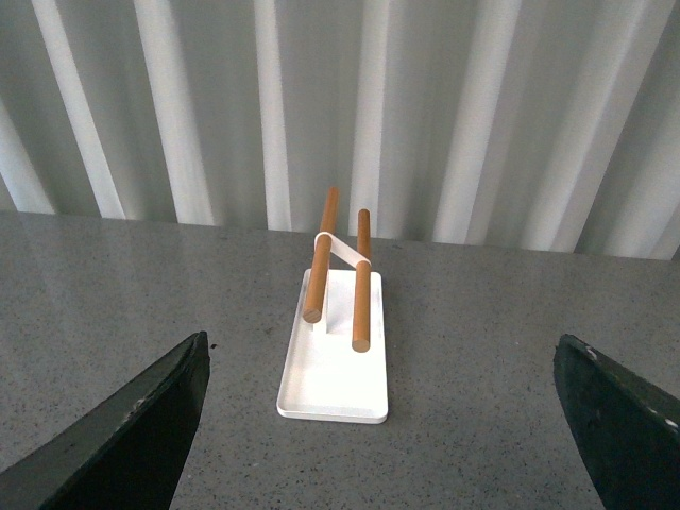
> the spot at pixel <319, 368> further from lens than the spot at pixel <635, 85>
(Y/N)
N.
> Identify whichever of the spot at pixel <81, 185> and the spot at pixel <386, 347> lies farther from the camera.
The spot at pixel <81, 185>.
> Depth to the spot at pixel <64, 424>, please.
393 mm.
> Along the viewing direction, how far away is the spot at pixel <511, 475>?
364 mm.
> How far does the camera sit from the spot at pixel <440, 415>?
416 mm.
